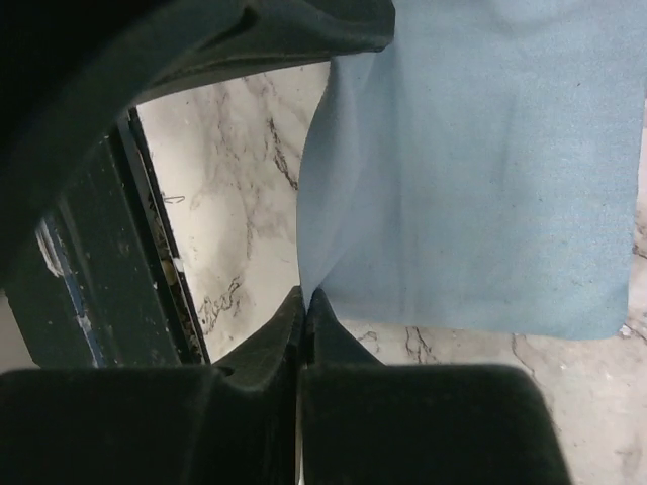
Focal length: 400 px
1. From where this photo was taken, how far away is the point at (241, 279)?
The depth is 187 mm.
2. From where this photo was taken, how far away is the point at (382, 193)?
The depth is 147 mm.
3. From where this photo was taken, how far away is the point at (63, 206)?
The depth is 217 mm.
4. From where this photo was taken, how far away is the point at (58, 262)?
The depth is 224 mm.
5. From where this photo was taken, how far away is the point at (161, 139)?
The depth is 181 mm.
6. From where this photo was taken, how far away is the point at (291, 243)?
The depth is 173 mm.
